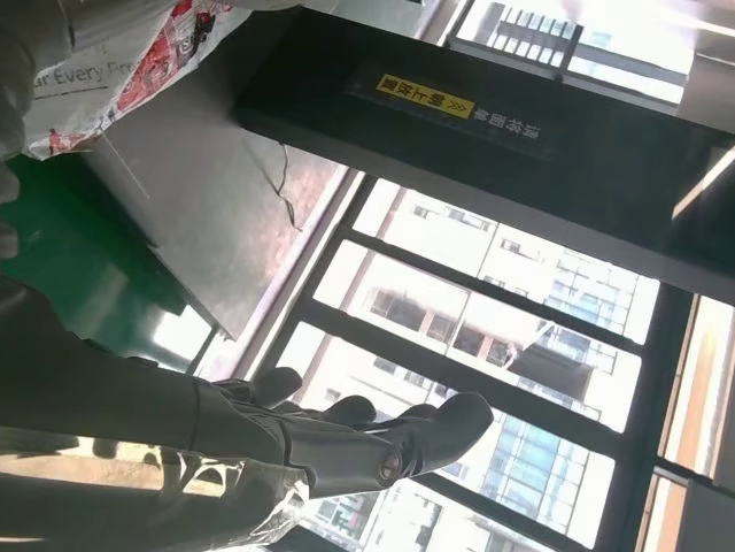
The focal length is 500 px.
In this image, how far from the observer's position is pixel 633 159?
370 millimetres

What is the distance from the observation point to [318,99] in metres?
0.407

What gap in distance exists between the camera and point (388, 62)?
422 millimetres

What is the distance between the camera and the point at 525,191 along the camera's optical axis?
14.52 inches

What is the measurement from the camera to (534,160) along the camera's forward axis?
377 mm

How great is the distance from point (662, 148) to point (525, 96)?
109 millimetres

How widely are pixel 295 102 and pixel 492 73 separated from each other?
0.164 m

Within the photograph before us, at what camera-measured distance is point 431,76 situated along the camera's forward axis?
1.363ft

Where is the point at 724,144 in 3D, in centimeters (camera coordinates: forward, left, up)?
(37.3, -26.6, 9.8)

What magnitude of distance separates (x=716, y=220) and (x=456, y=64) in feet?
0.753

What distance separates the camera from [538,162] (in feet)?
1.233

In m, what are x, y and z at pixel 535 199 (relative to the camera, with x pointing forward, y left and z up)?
(0.366, -0.123, 0.056)

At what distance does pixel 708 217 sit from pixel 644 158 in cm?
6.1

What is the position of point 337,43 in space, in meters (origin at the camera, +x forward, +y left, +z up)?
(0.429, 0.027, 0.201)

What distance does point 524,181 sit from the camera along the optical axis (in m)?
0.372

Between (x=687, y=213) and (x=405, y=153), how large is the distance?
0.205 m

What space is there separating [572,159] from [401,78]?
0.153 metres

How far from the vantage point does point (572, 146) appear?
0.378m
